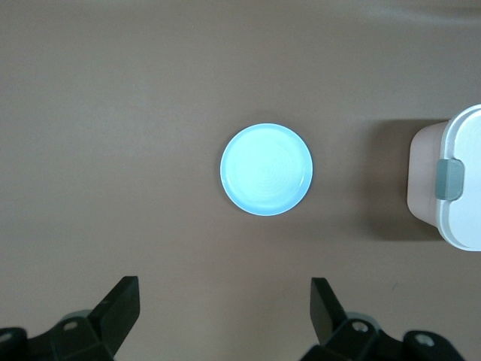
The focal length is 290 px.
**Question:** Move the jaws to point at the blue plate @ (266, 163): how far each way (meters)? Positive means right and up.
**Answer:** 0.058, 0.065

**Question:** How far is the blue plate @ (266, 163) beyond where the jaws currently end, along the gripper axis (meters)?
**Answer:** 0.441

